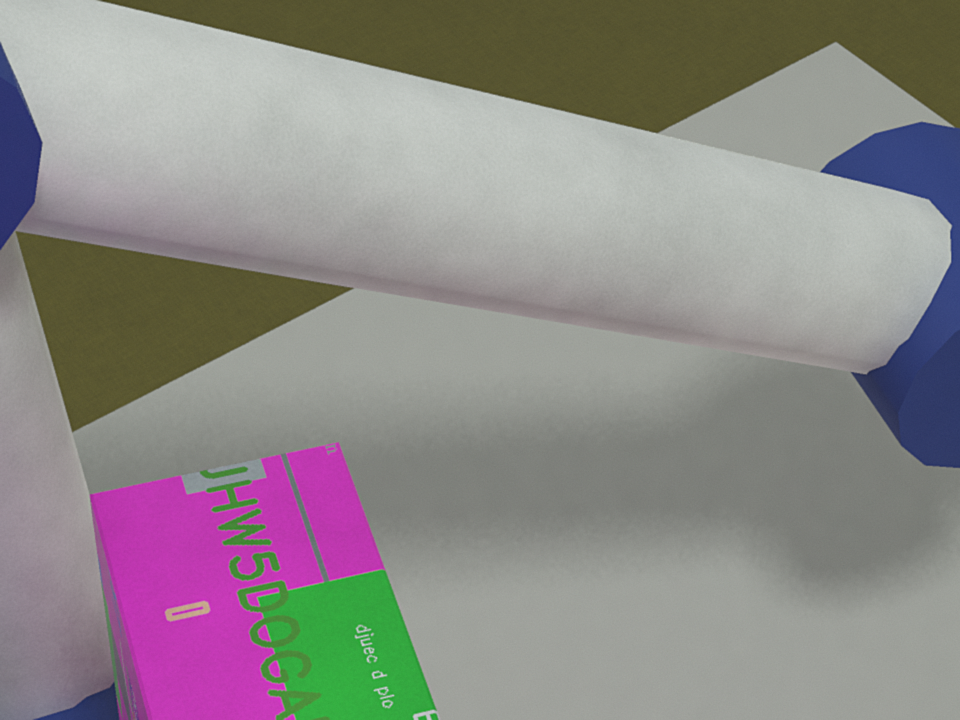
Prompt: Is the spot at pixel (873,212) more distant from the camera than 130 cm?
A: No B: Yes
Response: A

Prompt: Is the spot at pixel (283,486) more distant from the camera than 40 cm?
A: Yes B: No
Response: A

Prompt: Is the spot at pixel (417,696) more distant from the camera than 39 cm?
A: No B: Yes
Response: B

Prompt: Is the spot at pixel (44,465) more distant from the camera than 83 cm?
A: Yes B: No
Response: B

